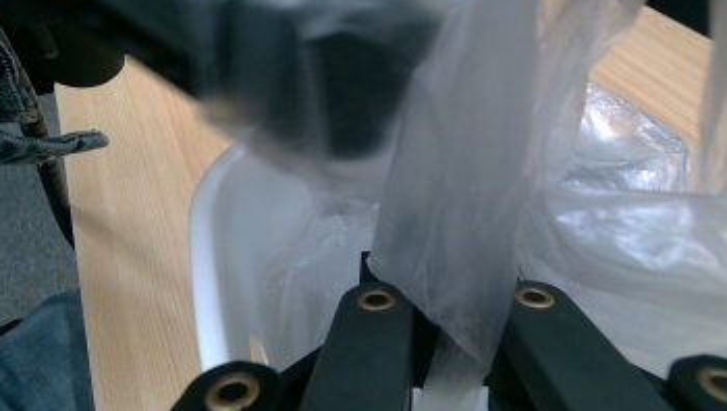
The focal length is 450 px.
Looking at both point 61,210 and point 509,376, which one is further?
point 61,210

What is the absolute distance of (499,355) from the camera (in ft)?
0.236

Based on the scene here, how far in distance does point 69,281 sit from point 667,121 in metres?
1.212

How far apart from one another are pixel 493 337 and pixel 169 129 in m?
0.371

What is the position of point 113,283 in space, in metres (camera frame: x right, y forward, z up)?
(-0.157, 0.294, -0.049)

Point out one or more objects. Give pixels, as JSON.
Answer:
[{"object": "bag", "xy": [470, 187]}]

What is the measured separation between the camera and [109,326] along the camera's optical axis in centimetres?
27.5

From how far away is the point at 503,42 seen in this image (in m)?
0.062

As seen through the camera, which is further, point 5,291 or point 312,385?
point 5,291

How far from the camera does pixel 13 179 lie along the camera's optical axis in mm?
1290

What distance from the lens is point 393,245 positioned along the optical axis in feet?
0.270

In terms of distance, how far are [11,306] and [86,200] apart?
3.104 feet

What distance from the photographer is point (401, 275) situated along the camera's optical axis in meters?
0.082

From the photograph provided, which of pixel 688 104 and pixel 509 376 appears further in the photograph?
pixel 688 104

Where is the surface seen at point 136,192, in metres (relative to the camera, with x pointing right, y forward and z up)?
(-0.167, 0.342, 0.010)

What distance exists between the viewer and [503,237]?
71 millimetres

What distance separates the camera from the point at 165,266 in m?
0.300

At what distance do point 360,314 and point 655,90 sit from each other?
0.432m
